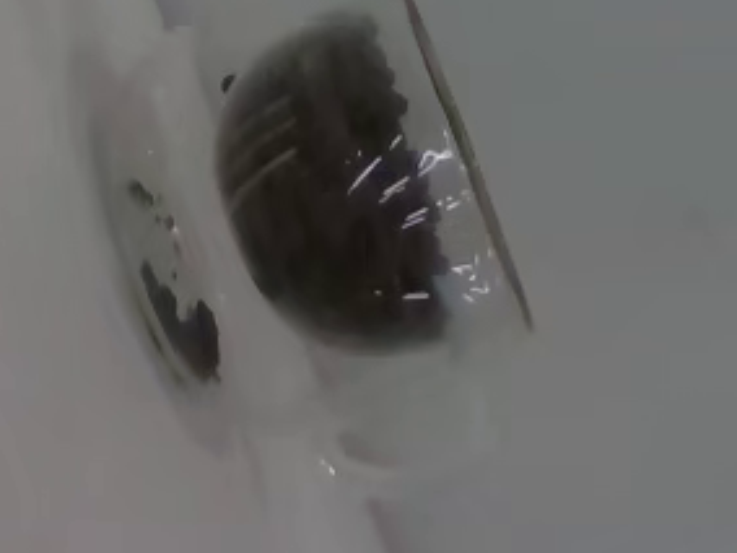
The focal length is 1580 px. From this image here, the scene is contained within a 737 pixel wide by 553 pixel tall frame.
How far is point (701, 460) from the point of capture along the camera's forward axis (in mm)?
643

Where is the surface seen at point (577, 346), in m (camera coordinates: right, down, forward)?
(0.079, 0.026, 0.615)

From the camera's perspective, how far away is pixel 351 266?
0.333 metres

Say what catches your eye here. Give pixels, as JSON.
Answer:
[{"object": "glass", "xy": [445, 382]}]

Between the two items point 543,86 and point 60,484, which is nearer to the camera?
point 60,484

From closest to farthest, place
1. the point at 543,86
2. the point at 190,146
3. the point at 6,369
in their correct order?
the point at 6,369
the point at 190,146
the point at 543,86

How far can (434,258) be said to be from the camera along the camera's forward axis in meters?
0.336

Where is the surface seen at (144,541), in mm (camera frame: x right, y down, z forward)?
(-39, 46, 277)

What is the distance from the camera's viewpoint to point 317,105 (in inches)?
12.65

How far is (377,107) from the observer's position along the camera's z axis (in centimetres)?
32.8

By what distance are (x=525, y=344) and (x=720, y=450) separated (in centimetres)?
9.2

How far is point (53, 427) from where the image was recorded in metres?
0.246

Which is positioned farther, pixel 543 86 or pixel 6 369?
pixel 543 86

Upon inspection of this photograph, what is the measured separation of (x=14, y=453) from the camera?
22.3 centimetres

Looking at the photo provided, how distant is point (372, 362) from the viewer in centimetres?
35.1

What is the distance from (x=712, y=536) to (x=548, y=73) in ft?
0.687

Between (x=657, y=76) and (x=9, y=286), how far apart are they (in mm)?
371
